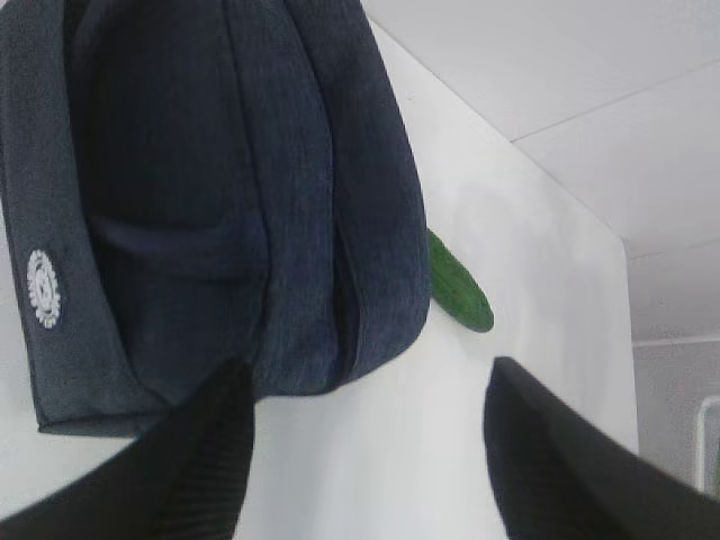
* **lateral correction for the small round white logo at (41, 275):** Left
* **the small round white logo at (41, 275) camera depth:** 24.4 cm
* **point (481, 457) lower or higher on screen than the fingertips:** Lower
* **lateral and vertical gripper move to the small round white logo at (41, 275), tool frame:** Left: 14.3 cm / down: 2.4 cm
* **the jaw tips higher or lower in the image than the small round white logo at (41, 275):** Lower
